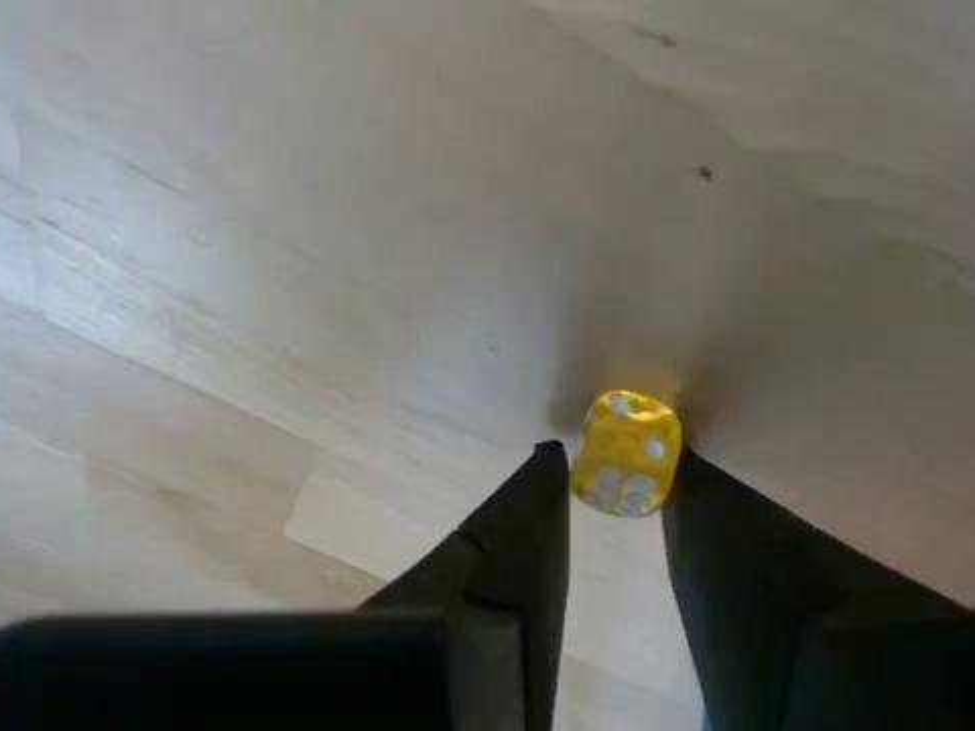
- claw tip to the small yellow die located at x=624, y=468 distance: 13 millimetres.
